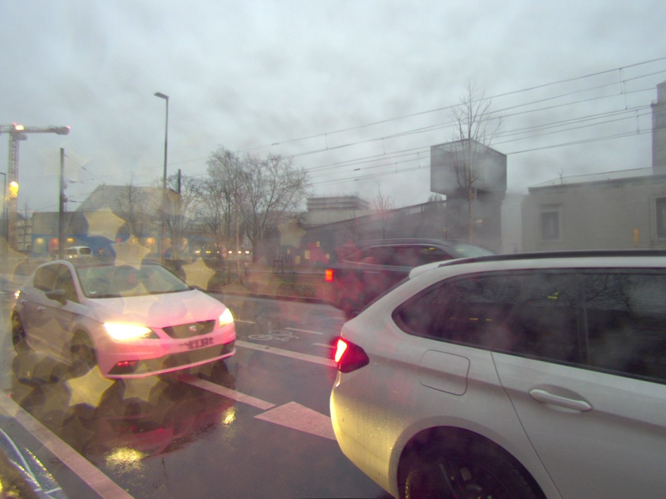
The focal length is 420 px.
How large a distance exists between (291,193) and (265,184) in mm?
6702

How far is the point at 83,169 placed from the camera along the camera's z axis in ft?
118

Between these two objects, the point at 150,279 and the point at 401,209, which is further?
the point at 401,209

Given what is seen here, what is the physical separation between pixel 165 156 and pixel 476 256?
20.1 meters

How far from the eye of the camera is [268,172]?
77.9 metres

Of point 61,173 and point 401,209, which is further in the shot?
point 401,209

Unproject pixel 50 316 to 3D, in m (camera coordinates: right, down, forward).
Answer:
(-3.56, 0.82, 5.38)

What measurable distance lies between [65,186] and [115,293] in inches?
1317

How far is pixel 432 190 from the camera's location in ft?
147

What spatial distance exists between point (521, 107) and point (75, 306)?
511 cm

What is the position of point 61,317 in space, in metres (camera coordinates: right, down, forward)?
(-3.26, 0.79, 5.13)

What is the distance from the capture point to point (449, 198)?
47108 mm

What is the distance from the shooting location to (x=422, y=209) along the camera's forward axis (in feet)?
150

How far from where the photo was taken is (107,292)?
7.26 meters

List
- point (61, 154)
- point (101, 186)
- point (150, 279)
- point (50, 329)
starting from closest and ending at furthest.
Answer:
1. point (50, 329)
2. point (150, 279)
3. point (61, 154)
4. point (101, 186)

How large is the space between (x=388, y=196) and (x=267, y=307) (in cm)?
1605

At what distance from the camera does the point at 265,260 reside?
217 ft

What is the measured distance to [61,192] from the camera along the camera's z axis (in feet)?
113

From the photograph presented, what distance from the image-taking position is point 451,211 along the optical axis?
4313 cm

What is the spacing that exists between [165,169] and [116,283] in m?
14.6

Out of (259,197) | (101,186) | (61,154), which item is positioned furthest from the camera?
(259,197)

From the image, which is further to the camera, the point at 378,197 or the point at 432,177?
the point at 432,177

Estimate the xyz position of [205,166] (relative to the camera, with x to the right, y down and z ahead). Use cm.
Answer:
(-2334, -1494, 7729)
